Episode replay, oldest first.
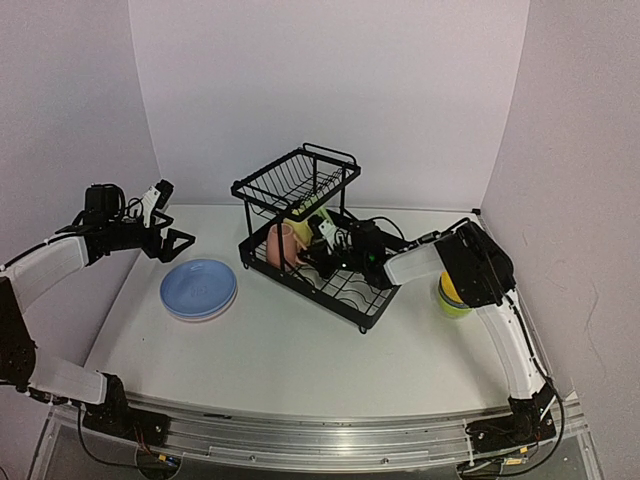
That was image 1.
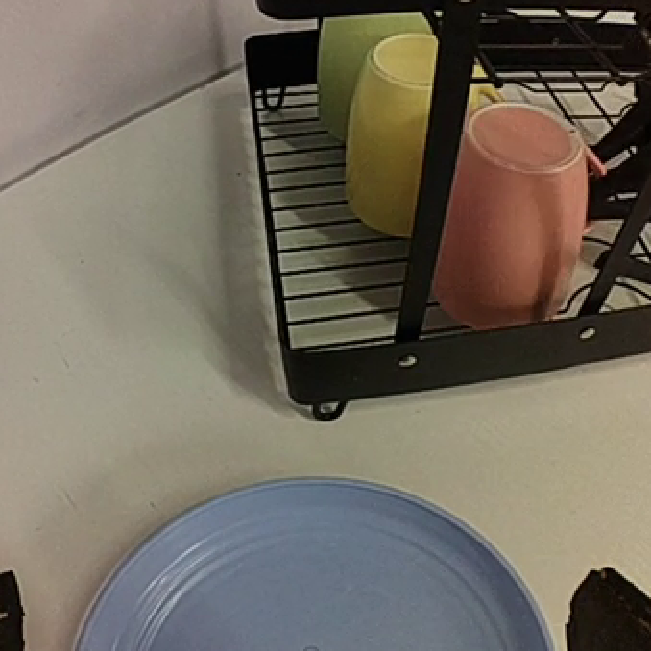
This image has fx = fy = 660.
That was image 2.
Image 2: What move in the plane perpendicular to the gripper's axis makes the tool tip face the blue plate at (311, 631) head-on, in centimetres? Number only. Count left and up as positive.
(-0.6, -16.2)
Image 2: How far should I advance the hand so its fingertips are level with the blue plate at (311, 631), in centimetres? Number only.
11.0
